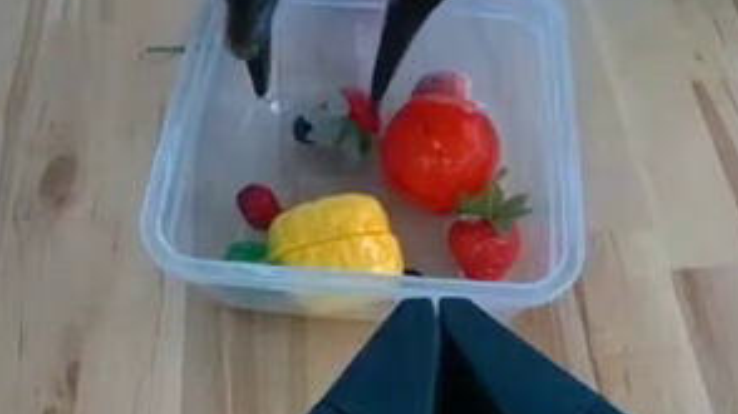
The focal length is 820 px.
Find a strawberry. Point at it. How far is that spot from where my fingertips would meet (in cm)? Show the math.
Where the fingertips would meet: pixel (440, 332), depth: about 10.9 cm
Strawberry: pixel (483, 237), depth: about 36.1 cm
Ahead = object depth - fingertip depth = 36.1 - 10.9 = 25.2 cm
Right of the fingertips: about 4.4 cm
Down from the fingertips: about 0.1 cm
Distance = sqrt(ahead^2 + right^2 + down^2) = sqrt(25.2^2 + 4.4^2 + 0.1^2) = 25.6 cm
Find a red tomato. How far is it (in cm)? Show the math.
Position in the image: (438, 144)
Edges: (399, 193), (480, 111)
Span in pixels = sqrt((480 - 399)^2 + (193 - 111)^2) = 115 px
Actual span: about 5.2 cm
Distance = focal length * actual span / span in pixels = 820 * 5.2 / 115 = 37.1 cm
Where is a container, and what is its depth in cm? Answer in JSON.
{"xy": [493, 36], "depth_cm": 42.9}
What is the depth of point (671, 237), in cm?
38.5
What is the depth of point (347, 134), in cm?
40.4
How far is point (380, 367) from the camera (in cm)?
8.3
